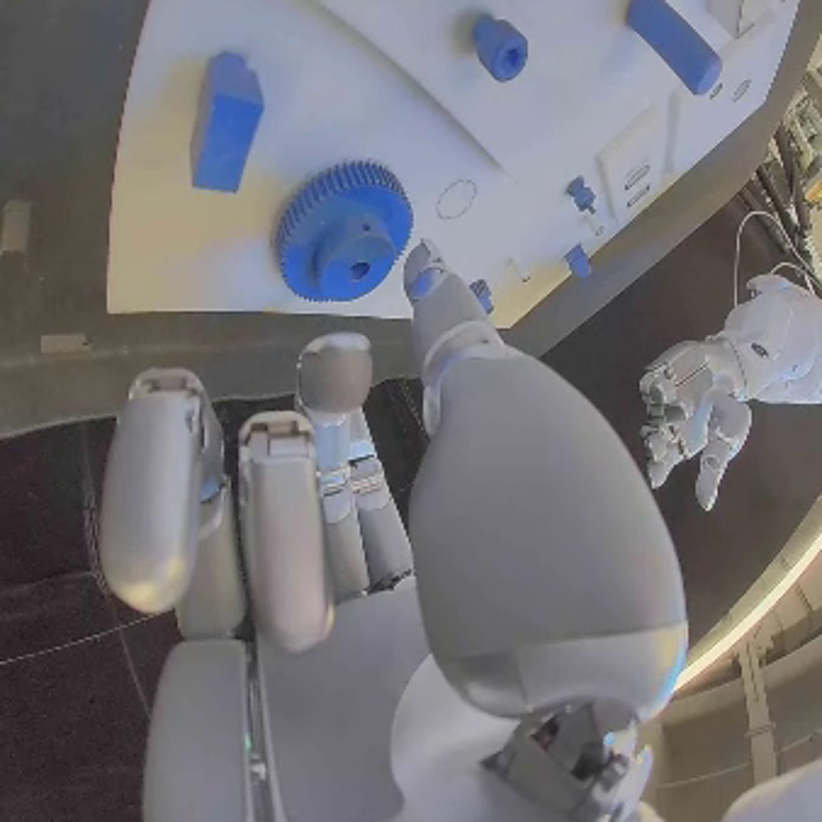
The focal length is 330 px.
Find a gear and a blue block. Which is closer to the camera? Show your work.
Gear: pixel (344, 232), depth ≈ 11.3 cm
Blue block: pixel (227, 117), depth ≈ 5.3 cm
Compare the depths: 5.3 < 11.3
Closer: blue block
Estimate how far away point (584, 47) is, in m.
0.090
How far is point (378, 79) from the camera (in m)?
0.086
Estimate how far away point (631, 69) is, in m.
0.107
